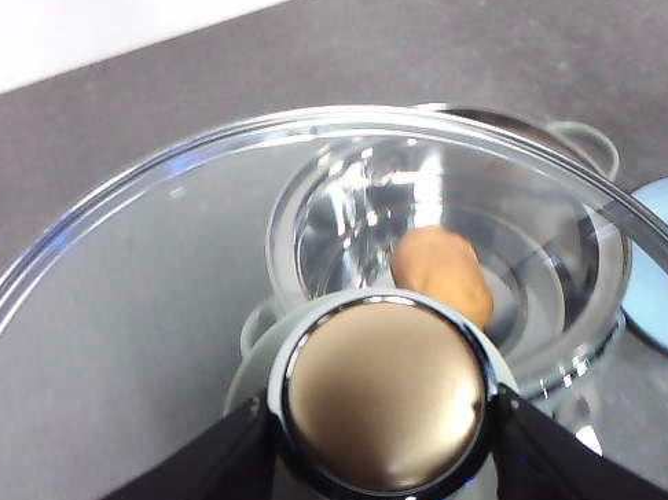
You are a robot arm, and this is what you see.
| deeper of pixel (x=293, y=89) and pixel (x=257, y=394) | pixel (x=293, y=89) |
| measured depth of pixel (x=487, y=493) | 117 mm |
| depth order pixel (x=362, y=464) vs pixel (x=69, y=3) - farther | pixel (x=69, y=3) |
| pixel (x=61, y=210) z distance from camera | 645 mm |
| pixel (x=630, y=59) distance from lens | 692 mm |
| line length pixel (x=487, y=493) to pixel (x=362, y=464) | 30 mm |
